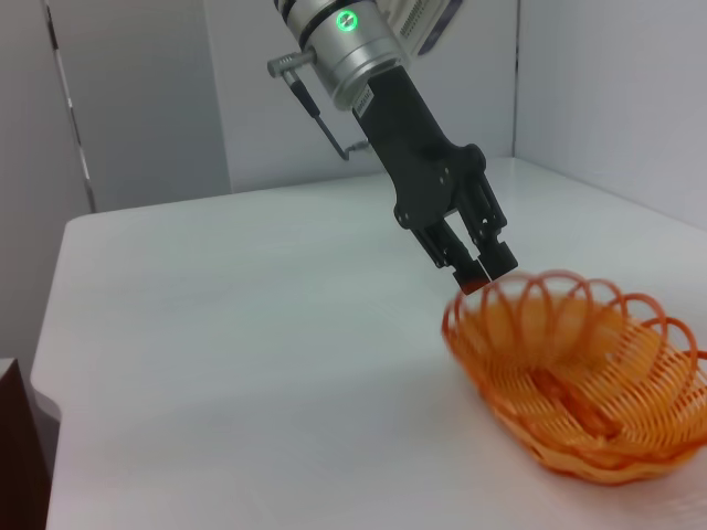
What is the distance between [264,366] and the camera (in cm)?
44.8

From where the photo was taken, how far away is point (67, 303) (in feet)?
1.869

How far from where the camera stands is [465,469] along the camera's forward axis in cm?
34.1

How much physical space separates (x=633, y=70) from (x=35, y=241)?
3.107ft

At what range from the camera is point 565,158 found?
2.688ft

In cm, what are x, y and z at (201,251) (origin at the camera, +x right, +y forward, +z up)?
(-15.8, 66.4, 1.5)

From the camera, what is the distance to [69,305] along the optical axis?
0.564 m

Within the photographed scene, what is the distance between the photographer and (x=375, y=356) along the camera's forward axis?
45.1cm

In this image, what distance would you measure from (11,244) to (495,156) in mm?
798

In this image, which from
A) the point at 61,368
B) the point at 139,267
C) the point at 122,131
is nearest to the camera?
the point at 61,368

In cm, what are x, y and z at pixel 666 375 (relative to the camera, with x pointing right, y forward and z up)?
(16.3, 36.0, -5.8)

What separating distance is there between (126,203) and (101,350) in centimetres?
71.4

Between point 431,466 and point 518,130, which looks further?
point 518,130

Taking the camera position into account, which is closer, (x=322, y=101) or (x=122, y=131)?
(x=322, y=101)

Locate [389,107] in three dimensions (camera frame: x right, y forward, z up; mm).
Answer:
(16, 372, 88)

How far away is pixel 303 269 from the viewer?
60.2 cm

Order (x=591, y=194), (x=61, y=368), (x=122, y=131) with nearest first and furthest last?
(x=61, y=368), (x=591, y=194), (x=122, y=131)

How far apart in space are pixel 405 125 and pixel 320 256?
0.275 meters

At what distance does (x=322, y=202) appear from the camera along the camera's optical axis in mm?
795

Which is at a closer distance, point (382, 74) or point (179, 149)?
point (382, 74)

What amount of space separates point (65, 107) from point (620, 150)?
32.61 inches

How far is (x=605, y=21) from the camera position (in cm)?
70.8

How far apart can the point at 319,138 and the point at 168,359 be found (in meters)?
0.469
